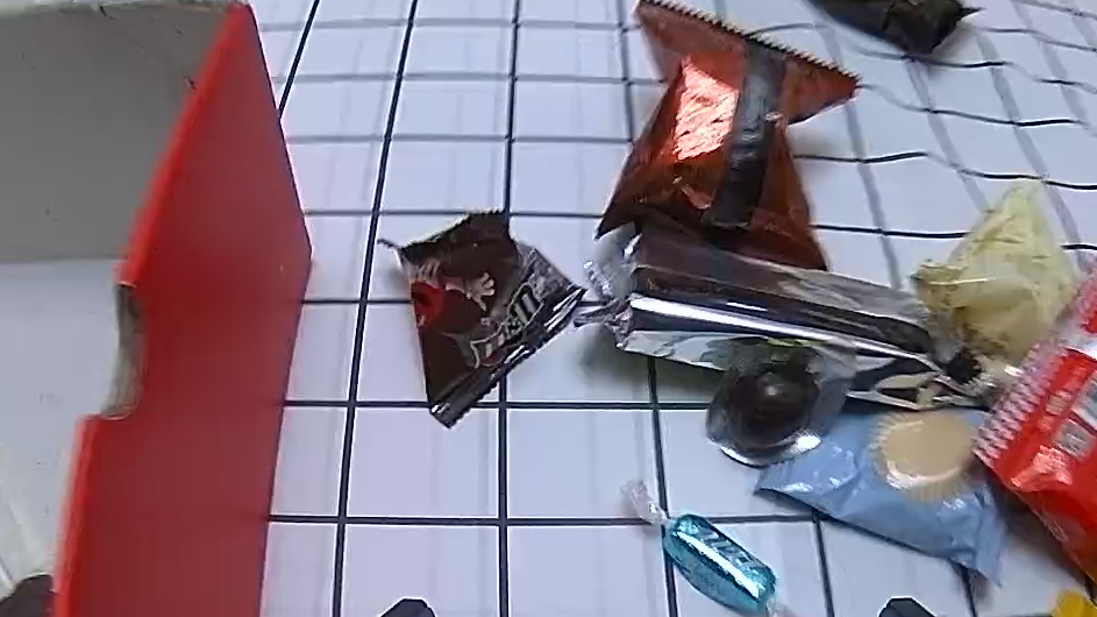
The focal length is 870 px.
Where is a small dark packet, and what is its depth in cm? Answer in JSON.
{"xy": [483, 312], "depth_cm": 24.6}
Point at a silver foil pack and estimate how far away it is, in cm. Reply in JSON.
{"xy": [762, 318], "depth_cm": 25.8}
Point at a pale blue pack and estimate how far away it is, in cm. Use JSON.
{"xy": [902, 493], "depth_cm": 25.5}
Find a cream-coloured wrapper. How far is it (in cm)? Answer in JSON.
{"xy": [1001, 283], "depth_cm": 26.1}
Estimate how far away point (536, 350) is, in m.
0.28
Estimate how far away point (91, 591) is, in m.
0.13
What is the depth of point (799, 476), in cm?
26.2
